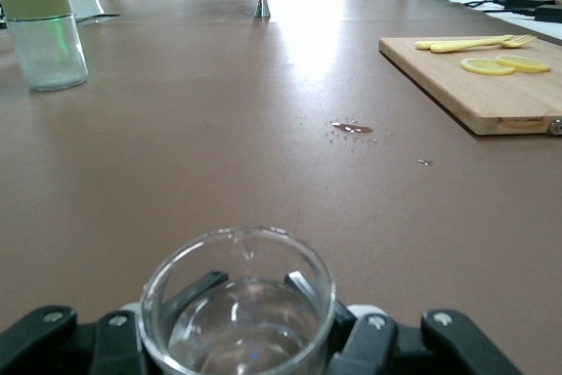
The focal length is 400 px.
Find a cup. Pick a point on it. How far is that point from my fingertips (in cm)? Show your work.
Where the fingertips would meet: pixel (261, 283), depth ≈ 16.4 cm
Cup: pixel (224, 321), depth ≈ 14.5 cm
Forward = object depth - fingertip depth = 14.5 - 16.4 = -1.9 cm
Right of the fingertips ≈ -1.2 cm
Down from the fingertips ≈ 0.7 cm
Straight-line distance = √(forward² + right² + down²) = √((-1.9)² + (-1.2)² + 0.7²) = 2.4 cm
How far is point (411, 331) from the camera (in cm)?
10.8
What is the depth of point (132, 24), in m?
0.926
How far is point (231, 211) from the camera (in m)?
0.246
